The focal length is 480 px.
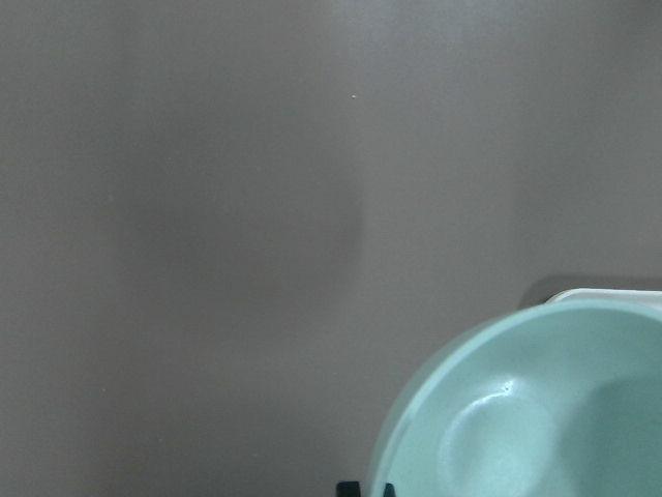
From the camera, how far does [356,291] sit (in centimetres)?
30.7

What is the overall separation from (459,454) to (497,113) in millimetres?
224

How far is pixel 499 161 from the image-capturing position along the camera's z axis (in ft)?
1.063

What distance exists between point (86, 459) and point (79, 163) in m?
0.170

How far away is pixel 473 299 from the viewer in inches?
12.72

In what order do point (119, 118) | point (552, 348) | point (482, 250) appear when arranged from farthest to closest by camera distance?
point (482, 250) > point (119, 118) > point (552, 348)

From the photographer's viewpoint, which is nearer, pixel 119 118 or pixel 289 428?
pixel 119 118

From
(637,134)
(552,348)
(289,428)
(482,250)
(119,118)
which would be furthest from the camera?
(637,134)

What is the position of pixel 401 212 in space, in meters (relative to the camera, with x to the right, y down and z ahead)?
(0.046, -0.025, 0.311)

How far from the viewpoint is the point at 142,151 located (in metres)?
0.279

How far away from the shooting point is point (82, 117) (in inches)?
10.71

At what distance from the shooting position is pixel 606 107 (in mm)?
339

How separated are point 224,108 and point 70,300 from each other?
14.2cm

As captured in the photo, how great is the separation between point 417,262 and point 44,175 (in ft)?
0.744

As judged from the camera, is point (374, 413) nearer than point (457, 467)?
No

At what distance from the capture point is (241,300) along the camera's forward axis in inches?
11.51

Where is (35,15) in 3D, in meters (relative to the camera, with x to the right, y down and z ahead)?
(-0.164, -0.131, 0.266)

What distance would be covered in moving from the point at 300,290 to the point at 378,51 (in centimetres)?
15.9

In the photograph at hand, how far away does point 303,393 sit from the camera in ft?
0.989

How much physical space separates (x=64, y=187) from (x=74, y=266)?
45 millimetres

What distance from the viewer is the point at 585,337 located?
0.610ft

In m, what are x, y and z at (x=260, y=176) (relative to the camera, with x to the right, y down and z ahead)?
(-0.043, -0.045, 0.293)

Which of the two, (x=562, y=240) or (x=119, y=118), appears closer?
(x=119, y=118)
